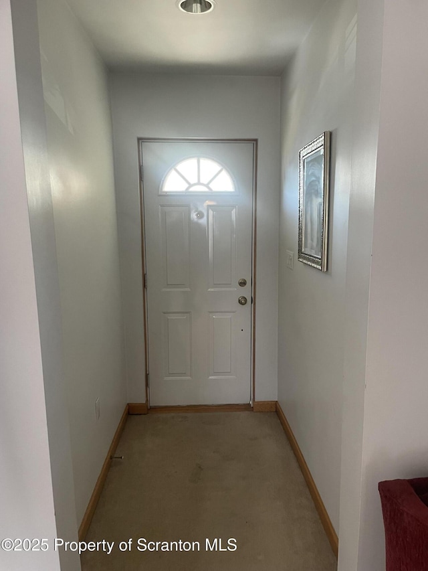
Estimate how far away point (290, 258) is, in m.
2.52
